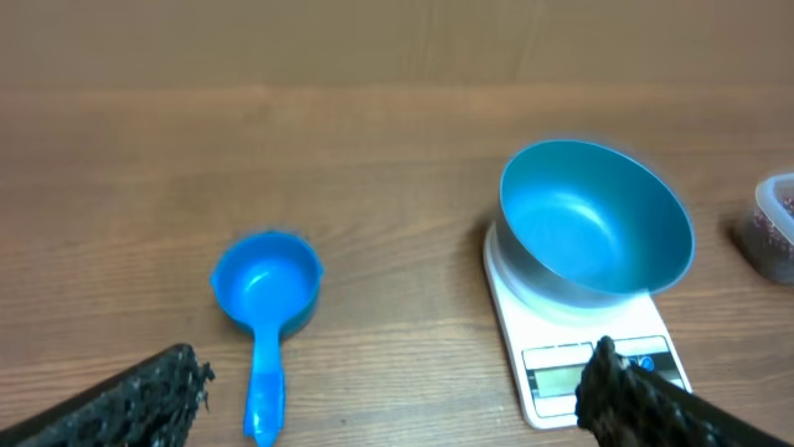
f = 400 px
Where would you grab the blue scoop at column 268, row 271, its left or right side, to pull it out toward the nearest side edge of the image?
left
Which of the gripper's sides, left or right, faces the blue scoop at column 268, row 271 from the wrist camera's view?
left
